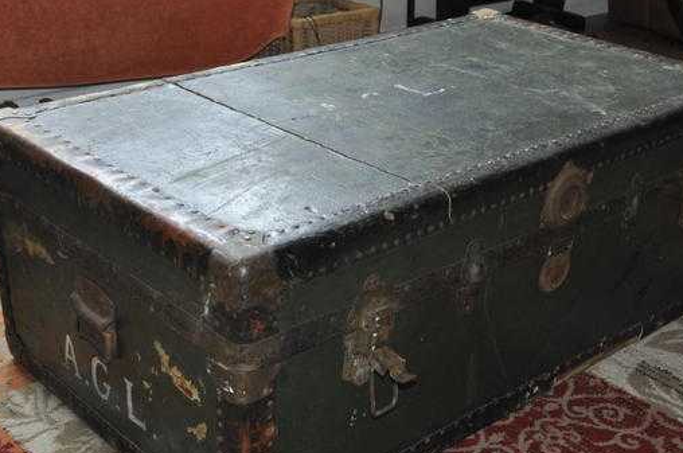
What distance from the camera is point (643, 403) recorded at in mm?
1575

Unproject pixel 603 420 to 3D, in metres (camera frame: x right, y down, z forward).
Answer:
(0.38, 0.28, 1.53)

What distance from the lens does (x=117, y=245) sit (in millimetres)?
1272

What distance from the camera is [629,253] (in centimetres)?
161

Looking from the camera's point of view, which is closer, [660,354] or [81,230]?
[81,230]

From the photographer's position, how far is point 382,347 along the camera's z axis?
4.16 feet

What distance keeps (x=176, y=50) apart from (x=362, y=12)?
59 cm

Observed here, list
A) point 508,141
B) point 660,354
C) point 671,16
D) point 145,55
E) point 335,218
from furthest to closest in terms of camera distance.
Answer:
point 671,16 > point 145,55 > point 660,354 > point 508,141 > point 335,218

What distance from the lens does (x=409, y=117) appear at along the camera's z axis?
4.91 ft

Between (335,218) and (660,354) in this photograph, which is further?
(660,354)

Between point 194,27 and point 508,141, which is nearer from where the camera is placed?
point 508,141

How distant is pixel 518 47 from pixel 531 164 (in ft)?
1.72

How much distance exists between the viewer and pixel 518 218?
4.49 feet

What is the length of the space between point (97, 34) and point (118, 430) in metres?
1.13

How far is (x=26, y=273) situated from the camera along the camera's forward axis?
1506mm

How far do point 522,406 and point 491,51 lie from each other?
614 mm

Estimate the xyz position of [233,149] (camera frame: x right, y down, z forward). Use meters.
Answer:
(-0.14, -0.10, 1.39)

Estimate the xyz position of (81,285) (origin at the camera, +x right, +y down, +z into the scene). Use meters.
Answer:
(-0.33, 0.08, 1.37)

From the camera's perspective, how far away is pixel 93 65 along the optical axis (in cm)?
232

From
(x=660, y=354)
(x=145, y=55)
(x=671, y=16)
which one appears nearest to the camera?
(x=660, y=354)

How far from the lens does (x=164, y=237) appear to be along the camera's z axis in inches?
46.6

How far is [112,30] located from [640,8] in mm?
1949

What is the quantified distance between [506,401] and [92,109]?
0.71m
